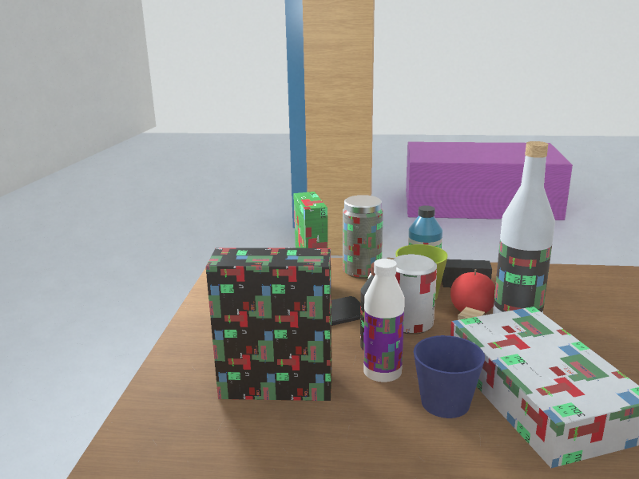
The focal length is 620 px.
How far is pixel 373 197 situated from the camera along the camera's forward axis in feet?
3.848

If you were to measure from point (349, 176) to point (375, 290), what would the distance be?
202.1 cm

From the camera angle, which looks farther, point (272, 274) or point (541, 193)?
point (541, 193)

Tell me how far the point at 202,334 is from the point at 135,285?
71.83 inches

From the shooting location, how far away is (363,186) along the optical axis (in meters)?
2.833

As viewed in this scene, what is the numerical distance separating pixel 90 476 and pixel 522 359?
0.547 metres

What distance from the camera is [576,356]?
814 millimetres

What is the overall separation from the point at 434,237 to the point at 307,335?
0.420 metres

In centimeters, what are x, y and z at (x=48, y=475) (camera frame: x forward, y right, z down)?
(165.8, -72.2, 62.8)

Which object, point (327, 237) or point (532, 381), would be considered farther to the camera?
point (327, 237)

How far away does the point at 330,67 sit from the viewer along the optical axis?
265.1 centimetres

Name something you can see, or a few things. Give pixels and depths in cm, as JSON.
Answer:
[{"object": "box", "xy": [271, 322], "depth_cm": 79.3}, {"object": "bottle", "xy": [383, 324], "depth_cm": 83.8}, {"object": "can", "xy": [417, 291], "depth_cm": 95.8}, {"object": "jar", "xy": [362, 235], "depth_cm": 114.3}]

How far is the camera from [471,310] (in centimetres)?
99.3

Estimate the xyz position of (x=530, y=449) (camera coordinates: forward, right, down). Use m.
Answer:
(0.741, 0.251, 0.250)

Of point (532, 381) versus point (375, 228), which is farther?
point (375, 228)

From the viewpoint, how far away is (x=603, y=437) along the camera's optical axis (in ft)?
2.358

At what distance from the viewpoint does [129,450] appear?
2.465ft

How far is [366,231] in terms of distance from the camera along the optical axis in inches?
44.88
